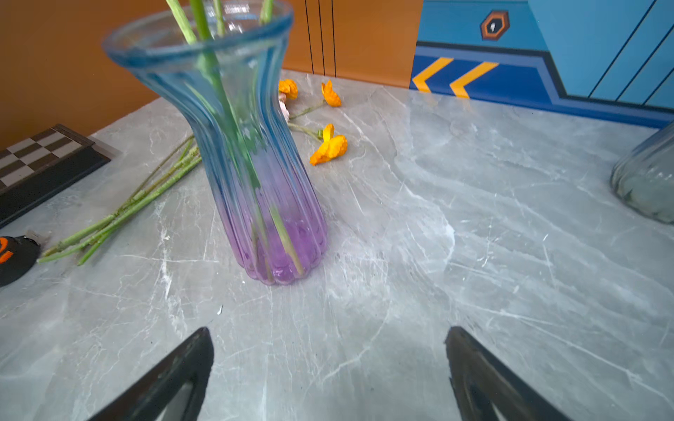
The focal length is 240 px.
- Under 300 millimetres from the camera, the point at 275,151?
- Yes.
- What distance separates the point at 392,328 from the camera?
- It's about 228 millimetres away.
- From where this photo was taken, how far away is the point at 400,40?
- That's 522 millimetres.
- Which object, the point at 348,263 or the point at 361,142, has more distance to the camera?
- The point at 361,142, by depth.
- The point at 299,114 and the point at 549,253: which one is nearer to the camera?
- The point at 549,253 is closest.
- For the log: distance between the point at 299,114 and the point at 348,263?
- Looks like 342 millimetres.
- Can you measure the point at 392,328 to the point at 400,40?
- roughly 547 millimetres
